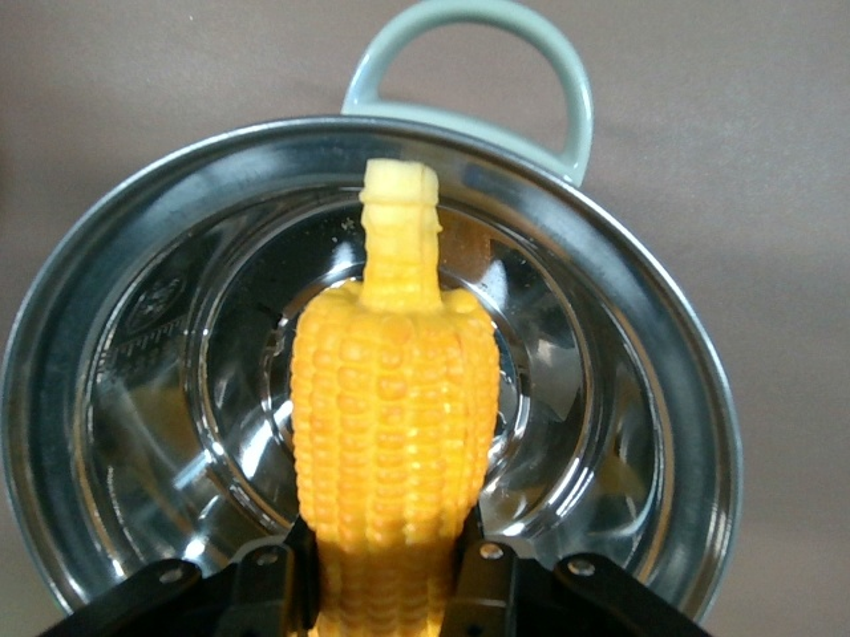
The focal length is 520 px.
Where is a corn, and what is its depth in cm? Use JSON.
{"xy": [392, 424], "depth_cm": 10.8}
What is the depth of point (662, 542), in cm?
16.9
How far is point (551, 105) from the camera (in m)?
0.25
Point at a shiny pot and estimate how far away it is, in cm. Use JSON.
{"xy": [134, 400], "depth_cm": 19.7}
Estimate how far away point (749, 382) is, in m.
0.28
